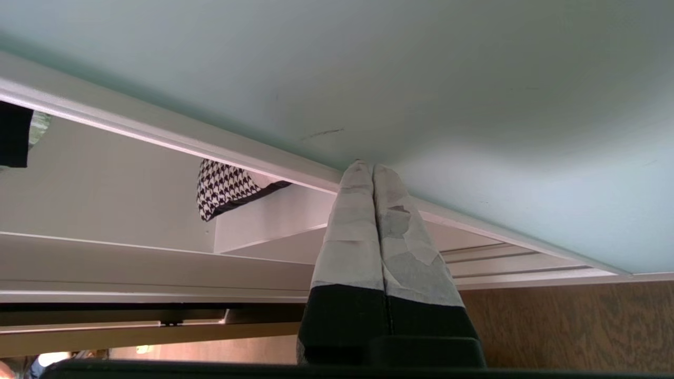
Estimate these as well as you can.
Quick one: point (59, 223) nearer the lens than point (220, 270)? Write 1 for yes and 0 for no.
1
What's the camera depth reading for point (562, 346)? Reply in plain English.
It's about 0.762 meters away.
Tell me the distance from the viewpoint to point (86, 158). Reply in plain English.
I'd estimate 0.730 meters.
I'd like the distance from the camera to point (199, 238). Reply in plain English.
Depth: 0.871 meters.
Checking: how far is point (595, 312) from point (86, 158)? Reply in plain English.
They're about 1.158 meters apart.
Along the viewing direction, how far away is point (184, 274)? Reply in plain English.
Roughly 0.846 meters from the viewpoint.
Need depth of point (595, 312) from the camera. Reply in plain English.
Its depth is about 0.733 meters.
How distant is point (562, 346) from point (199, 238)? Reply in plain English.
Somewhere around 0.902 meters.
